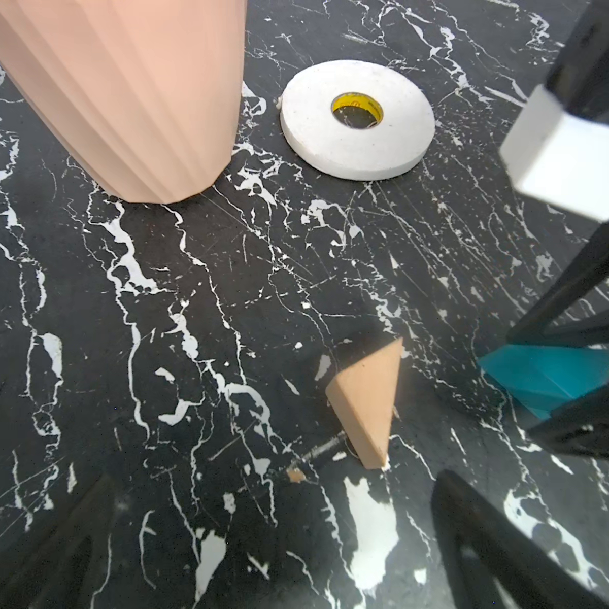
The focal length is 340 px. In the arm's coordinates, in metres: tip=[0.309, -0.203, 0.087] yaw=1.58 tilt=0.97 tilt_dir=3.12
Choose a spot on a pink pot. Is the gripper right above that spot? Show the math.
Pink pot: pixel (124, 95)
Where the gripper would land: (267, 492)
Gap right in the image ~ -0.068 m
Gap up in the image ~ 0.145 m
Image right, in the arm's axes = (cos(yaw), sin(yaw)) = (cos(1.58), sin(1.58)) = (-0.009, 1.000)
Image up, in the arm's axes = (-sin(yaw), cos(yaw)) = (-1.000, -0.009)
Move = gap right * image right + gap up * image up = -0.068 * (-0.009, 1.000) + 0.145 * (-1.000, -0.009) = (-0.144, -0.069) m
Goal = tip + move = (0.309, -0.203) + (-0.144, -0.069) = (0.165, -0.272) m
Distance to move = sqrt((-0.144)**2 + (-0.069)**2) = 0.160 m
Lined up (within 0.02 m)? 0.160 >= 0.02, so no
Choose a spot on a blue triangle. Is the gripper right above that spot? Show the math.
Blue triangle: pixel (547, 377)
Where the gripper would land: (267, 492)
Gap right in the image ~ 0.123 m
Gap up in the image ~ 0.042 m
Image right, in the arm's axes = (cos(yaw), sin(yaw)) = (cos(1.58), sin(1.58)) = (-0.009, 1.000)
Image up, in the arm's axes = (-sin(yaw), cos(yaw)) = (-1.000, -0.009)
Move = gap right * image right + gap up * image up = 0.123 * (-0.009, 1.000) + 0.042 * (-1.000, -0.009) = (-0.043, 0.123) m
Goal = tip + move = (0.309, -0.203) + (-0.043, 0.123) = (0.266, -0.080) m
Distance to move = sqrt((-0.043)**2 + 0.123**2) = 0.130 m
Lined up (within 0.02 m)? 0.130 >= 0.02, so no
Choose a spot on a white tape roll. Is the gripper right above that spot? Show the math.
White tape roll: pixel (357, 118)
Where the gripper would land: (267, 492)
Gap right in the image ~ 0.070 m
Gap up in the image ~ 0.251 m
Image right, in the arm's axes = (cos(yaw), sin(yaw)) = (cos(1.58), sin(1.58)) = (-0.009, 1.000)
Image up, in the arm's axes = (-sin(yaw), cos(yaw)) = (-1.000, -0.009)
Move = gap right * image right + gap up * image up = 0.070 * (-0.009, 1.000) + 0.251 * (-1.000, -0.009) = (-0.252, 0.068) m
Goal = tip + move = (0.309, -0.203) + (-0.252, 0.068) = (0.057, -0.135) m
Distance to move = sqrt((-0.252)**2 + 0.068**2) = 0.261 m
Lined up (within 0.02 m)? 0.261 >= 0.02, so no
